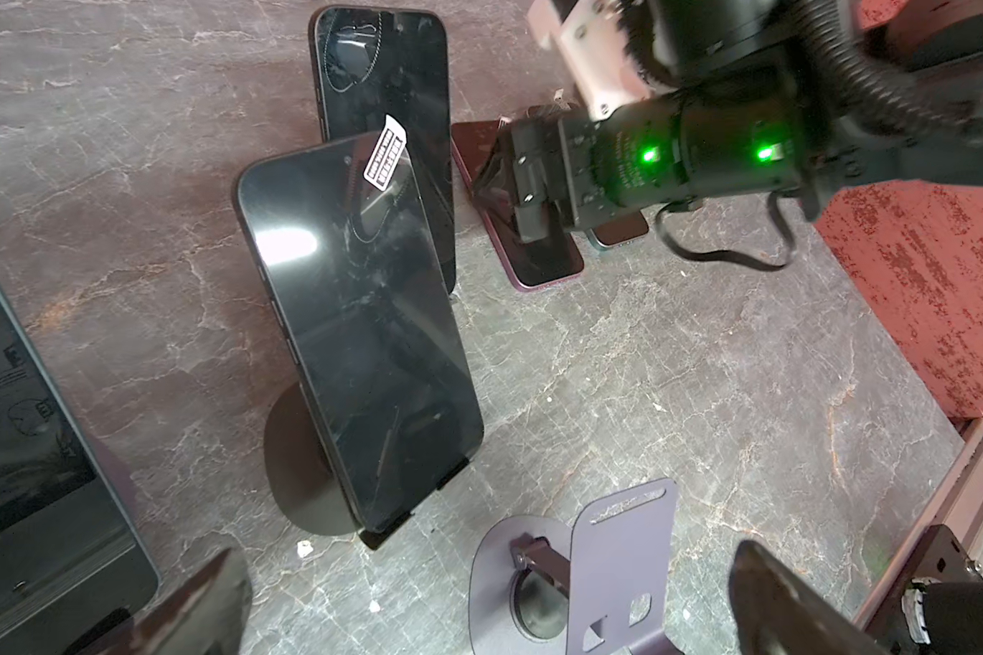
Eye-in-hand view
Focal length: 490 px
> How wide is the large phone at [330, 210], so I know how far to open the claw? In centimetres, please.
7.1 centimetres
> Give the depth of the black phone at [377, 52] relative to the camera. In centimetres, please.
22.8 centimetres
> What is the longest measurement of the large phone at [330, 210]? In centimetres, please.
14.3 centimetres
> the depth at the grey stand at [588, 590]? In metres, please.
0.198 metres
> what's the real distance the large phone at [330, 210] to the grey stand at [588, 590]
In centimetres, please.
17.4 centimetres
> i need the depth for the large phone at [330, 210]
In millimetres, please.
180 millimetres
